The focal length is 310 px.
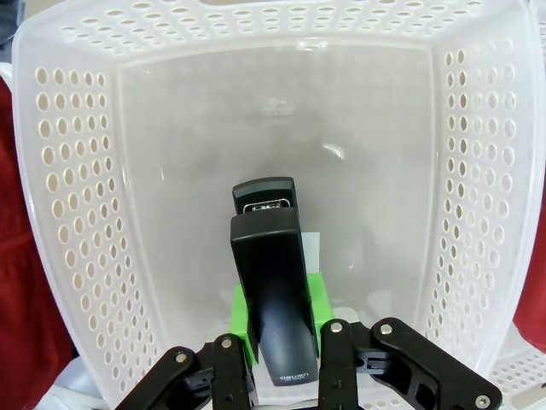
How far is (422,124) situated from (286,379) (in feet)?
0.509

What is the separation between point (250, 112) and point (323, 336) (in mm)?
111

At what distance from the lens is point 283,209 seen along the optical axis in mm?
123

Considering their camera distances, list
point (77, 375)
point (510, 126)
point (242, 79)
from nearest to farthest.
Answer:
point (510, 126) < point (242, 79) < point (77, 375)

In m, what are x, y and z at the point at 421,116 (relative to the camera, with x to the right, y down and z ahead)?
(0.088, -0.054, 0.155)

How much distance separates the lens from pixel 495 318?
115 millimetres

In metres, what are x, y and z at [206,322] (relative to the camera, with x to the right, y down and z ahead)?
(-0.038, 0.069, 0.184)

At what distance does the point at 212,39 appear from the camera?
142 millimetres

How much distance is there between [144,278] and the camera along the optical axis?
17.5 centimetres

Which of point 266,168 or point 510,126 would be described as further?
point 266,168

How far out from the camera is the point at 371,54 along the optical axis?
0.146 metres

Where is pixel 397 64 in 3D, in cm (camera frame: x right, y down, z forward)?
(7.2, -8.1, 14.7)

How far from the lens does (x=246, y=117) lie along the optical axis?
153mm

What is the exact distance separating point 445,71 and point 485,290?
0.118m

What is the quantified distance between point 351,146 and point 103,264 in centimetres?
14.7

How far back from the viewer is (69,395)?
1391 mm

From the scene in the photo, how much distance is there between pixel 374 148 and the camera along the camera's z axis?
0.159 metres

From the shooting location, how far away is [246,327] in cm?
11.2

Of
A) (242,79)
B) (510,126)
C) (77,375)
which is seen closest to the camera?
(510,126)

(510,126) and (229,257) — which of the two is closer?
(510,126)

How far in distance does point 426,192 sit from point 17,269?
296 mm

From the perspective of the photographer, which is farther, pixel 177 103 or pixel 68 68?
pixel 177 103

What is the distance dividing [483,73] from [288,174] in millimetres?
114
